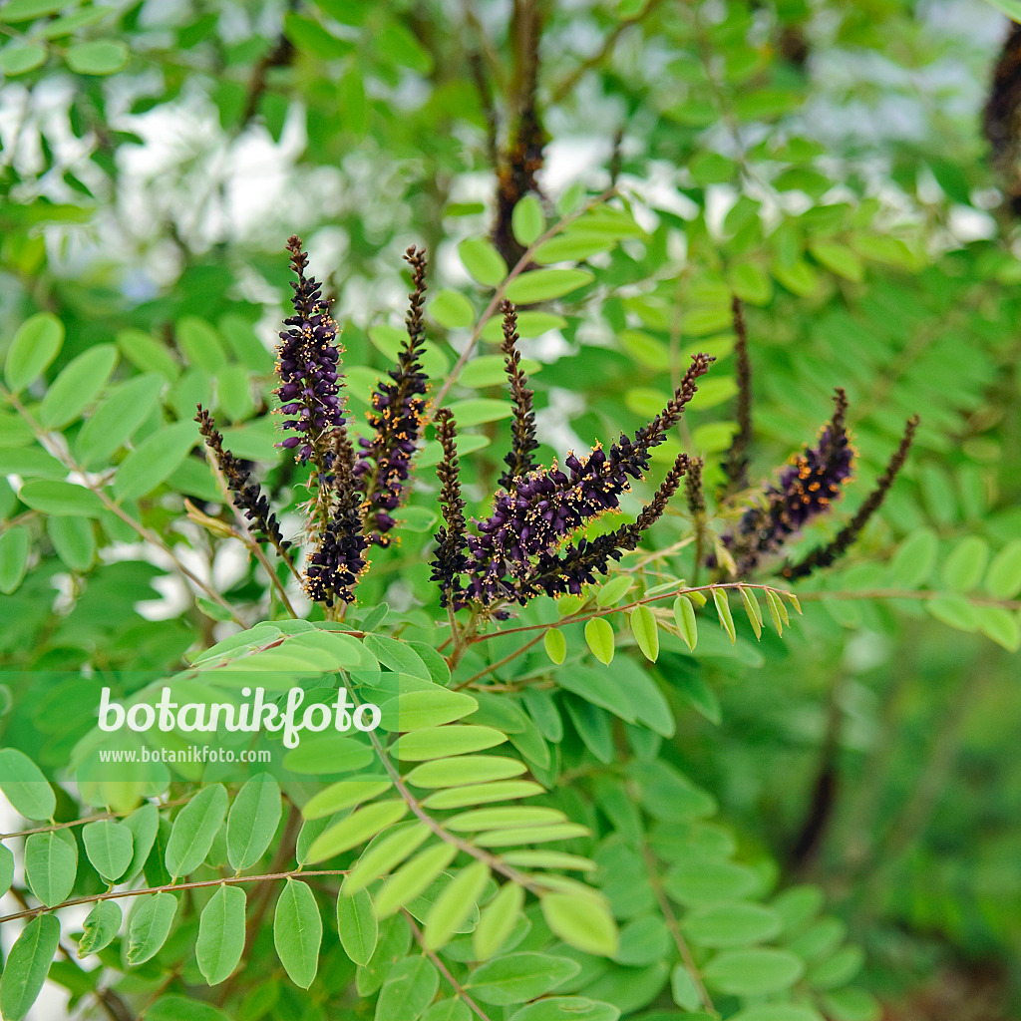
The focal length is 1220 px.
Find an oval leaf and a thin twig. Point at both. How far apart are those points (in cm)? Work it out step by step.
Oval leaf: pixel (298, 932), depth ≈ 36.2 cm
Thin twig: pixel (501, 298), depth ≈ 46.2 cm
Gap across the image ≈ 21.3 cm
Depth gap = 46.2 - 36.2 = 10.0 cm
Distance = sqrt(gap across the image^2 + depth gap^2) = sqrt(21.3^2 + 10.0^2) = 23.5 cm
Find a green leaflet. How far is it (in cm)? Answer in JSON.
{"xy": [482, 794], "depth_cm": 32.2}
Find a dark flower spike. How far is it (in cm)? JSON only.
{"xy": [395, 420], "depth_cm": 34.4}
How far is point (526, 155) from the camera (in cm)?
51.4
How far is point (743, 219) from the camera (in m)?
0.574
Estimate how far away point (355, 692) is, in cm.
35.5
